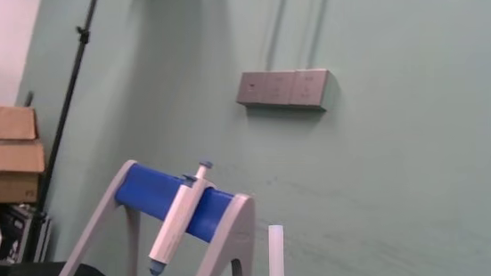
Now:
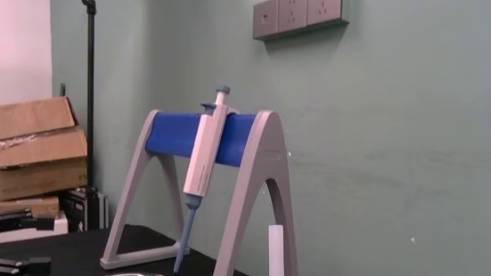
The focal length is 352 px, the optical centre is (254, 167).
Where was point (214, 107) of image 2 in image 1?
[194, 179]
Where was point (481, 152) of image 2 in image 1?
[425, 254]
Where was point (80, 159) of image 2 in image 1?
[32, 175]
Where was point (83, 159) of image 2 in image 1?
[35, 175]
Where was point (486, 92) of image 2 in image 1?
[435, 201]
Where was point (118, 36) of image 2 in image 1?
[102, 62]
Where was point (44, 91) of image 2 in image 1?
[8, 96]
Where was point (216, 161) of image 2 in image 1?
[187, 231]
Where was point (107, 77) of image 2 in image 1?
[81, 98]
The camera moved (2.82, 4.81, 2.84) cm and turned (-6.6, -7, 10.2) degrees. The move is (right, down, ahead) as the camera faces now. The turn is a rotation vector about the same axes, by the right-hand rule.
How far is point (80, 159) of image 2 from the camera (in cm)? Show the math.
In image 1: (32, 175)
Lens distortion: small
Corrected for the turn = (32, 175) rotated by (6.6, 7, -10.2) degrees = (89, 168)
Parallax in x = 89 − 80 = 9 px, too small to triangulate
Estimated depth ≈ 181.2 cm
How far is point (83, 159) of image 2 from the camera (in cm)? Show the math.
In image 1: (35, 175)
Lens distortion: small
Corrected for the turn = (35, 175) rotated by (6.6, 7, -10.2) degrees = (92, 168)
Parallax in x = 92 − 83 = 9 px, too small to triangulate
Estimated depth ≈ 182.1 cm
